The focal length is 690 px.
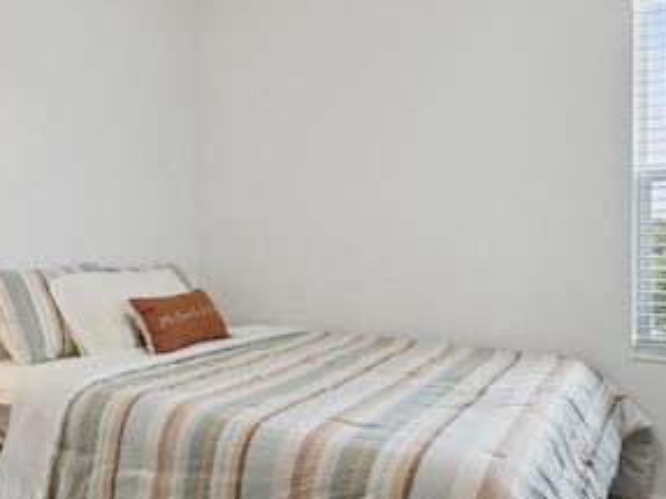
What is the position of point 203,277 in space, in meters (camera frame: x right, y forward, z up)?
(-0.80, 4.17, -0.17)

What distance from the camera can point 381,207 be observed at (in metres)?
3.61

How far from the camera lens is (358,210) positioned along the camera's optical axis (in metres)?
3.68

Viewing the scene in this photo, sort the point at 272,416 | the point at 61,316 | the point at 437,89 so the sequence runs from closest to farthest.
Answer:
the point at 272,416, the point at 61,316, the point at 437,89

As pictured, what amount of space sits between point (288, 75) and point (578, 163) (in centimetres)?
161

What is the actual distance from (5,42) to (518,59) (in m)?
2.32

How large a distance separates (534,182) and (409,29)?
0.99m

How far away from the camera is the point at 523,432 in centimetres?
193

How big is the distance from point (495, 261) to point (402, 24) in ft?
4.15

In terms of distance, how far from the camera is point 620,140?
309 cm

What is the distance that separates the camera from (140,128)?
3.72 metres

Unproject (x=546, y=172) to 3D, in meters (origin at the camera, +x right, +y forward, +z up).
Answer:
(0.95, 3.23, 0.35)

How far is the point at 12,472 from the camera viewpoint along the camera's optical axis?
2.29 metres

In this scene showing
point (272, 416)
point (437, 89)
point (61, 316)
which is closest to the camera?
point (272, 416)

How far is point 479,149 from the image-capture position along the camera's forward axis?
336 centimetres

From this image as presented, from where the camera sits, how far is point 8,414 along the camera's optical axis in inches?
97.9

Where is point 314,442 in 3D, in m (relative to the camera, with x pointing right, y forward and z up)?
(-0.06, 1.85, -0.51)

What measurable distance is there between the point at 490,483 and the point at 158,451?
38.3 inches

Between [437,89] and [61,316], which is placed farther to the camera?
[437,89]

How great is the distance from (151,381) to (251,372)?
383 mm

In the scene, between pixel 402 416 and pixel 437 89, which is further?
pixel 437 89

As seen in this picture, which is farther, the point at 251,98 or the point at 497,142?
the point at 251,98

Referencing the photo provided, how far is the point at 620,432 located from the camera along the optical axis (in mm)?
2828
